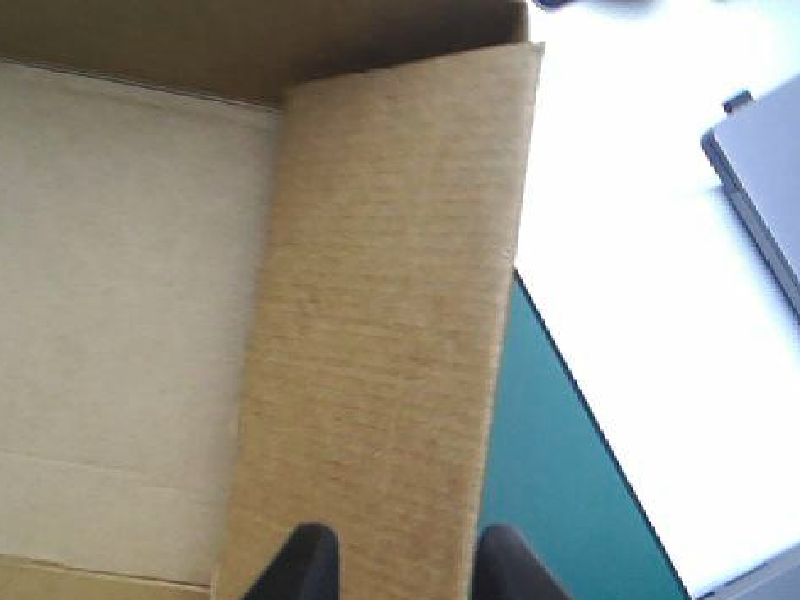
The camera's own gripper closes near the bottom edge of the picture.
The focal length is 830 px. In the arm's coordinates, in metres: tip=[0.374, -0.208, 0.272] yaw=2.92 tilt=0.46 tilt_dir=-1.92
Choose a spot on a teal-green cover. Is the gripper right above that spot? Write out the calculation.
Teal-green cover: at (555, 480)
Where the gripper would land: (363, 498)
Error right in the picture ≈ 0.075 m
Error up in the picture ≈ 0.009 m
Picture right, in the arm's axes = (cos(yaw), sin(yaw)) = (cos(2.92), sin(2.92)) = (-0.976, 0.220)
Picture up, in the arm's axes = (-sin(yaw), cos(yaw)) = (-0.220, -0.976)
Move = error right × picture right + error up × picture up = 0.075 × (-0.976, 0.220) + 0.009 × (-0.220, -0.976) = (-0.075, 0.008) m
New position = tip + move = (0.374, -0.208) + (-0.075, 0.008) = (0.299, -0.200) m
Distance to move = √((-0.075)² + 0.008²) = 0.075 m
Lined up (within 0.02 m)? 0.075 ≥ 0.02, so no
